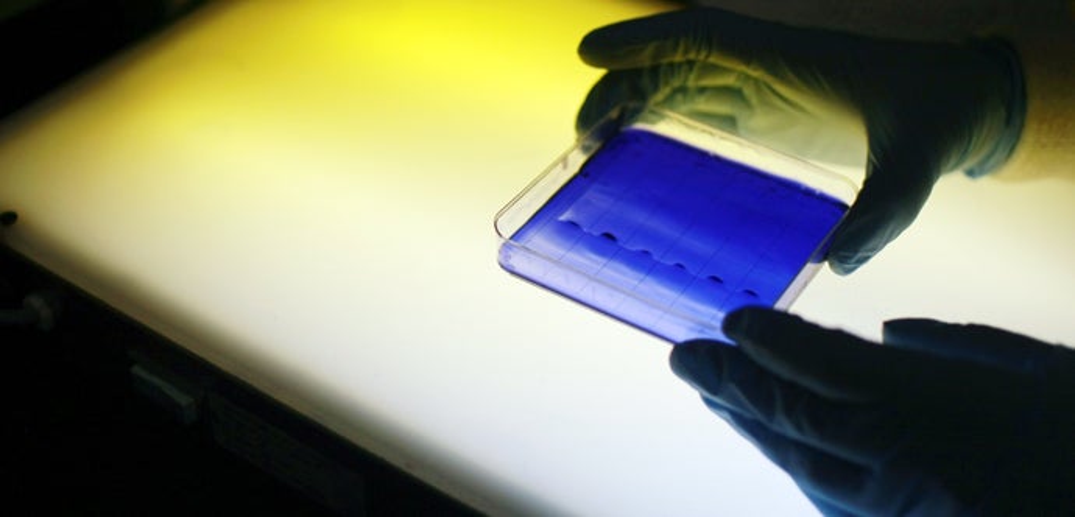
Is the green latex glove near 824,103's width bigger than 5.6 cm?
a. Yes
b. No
a
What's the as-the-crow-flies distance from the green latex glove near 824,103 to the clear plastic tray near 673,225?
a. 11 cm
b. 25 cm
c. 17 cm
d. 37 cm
a
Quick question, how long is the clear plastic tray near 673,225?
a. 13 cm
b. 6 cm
a
